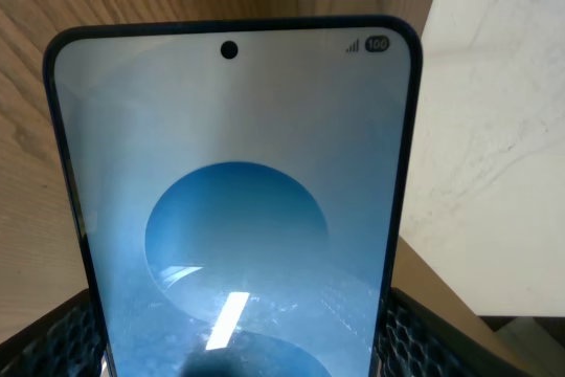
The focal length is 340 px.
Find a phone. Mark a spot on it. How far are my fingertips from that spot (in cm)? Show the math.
Where the fingertips would meet: pixel (230, 309), depth ≈ 9.5 cm
Phone: pixel (234, 122), depth ≈ 7.3 cm
Forward = object depth − fingertip depth = 7.3 − 9.5 = -2.2 cm
Right of the fingertips ≈ 0.1 cm
Down from the fingertips ≈ -4.8 cm
Distance = √(forward² + right² + down²) = √((-2.2)² + 0.1² + (-4.8)²) = 5.3 cm
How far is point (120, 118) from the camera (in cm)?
7.4
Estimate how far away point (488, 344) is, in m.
0.763
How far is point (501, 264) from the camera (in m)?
0.553
